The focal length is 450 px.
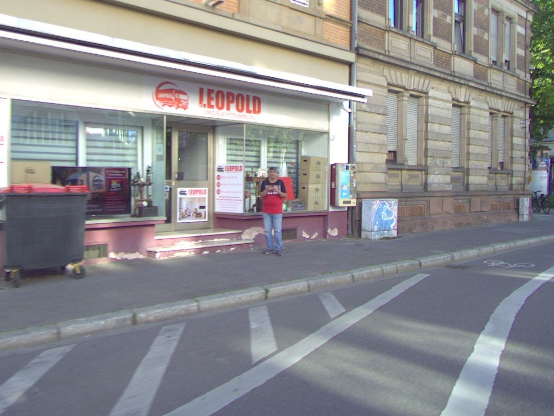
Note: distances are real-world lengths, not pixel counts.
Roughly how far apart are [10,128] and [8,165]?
0.52 metres

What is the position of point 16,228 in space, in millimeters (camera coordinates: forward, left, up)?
(5678, 3494, -276)

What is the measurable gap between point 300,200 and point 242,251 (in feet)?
8.25

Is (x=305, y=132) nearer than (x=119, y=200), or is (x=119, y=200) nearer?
(x=119, y=200)

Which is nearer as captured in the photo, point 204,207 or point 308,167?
point 204,207

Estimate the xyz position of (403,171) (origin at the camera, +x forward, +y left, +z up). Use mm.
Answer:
(13861, -3670, 1065)

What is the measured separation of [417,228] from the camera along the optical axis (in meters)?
13.8

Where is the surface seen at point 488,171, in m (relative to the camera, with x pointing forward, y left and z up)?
(17.24, -7.50, 1.30)

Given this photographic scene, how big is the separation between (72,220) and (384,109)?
9265 mm

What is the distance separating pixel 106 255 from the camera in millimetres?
7558

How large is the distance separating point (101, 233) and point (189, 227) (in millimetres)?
2290

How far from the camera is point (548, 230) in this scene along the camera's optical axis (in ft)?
48.8

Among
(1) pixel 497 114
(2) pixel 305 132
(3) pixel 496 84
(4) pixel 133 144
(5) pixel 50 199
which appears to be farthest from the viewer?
(1) pixel 497 114

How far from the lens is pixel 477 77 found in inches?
631

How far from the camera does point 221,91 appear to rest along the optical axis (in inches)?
351

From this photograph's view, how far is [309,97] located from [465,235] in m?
5.82

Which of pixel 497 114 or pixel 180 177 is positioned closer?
pixel 180 177

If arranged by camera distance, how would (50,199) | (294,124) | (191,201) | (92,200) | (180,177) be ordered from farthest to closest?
(180,177) → (294,124) → (191,201) → (92,200) → (50,199)

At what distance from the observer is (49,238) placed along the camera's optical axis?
5980 millimetres

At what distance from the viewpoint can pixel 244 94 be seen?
30.4 ft

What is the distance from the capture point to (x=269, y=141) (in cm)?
1123

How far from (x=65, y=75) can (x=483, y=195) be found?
14684 mm

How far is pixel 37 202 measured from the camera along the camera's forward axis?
5867mm
